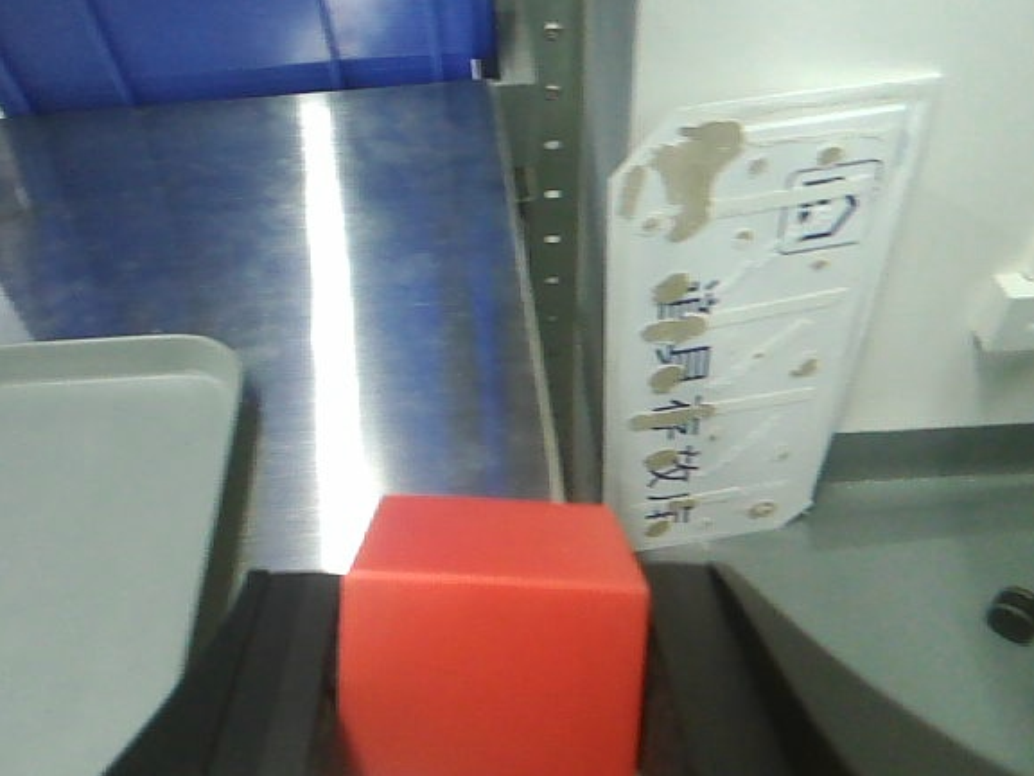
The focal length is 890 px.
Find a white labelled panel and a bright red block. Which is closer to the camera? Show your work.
White labelled panel: pixel (756, 309), depth ~ 94.8 cm
Bright red block: pixel (490, 660), depth ~ 9.3 cm
Comparison: 9.3 < 94.8
Closer to the camera: bright red block
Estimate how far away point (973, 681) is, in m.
1.085
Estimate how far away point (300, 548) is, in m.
0.328
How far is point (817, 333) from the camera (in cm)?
98.9
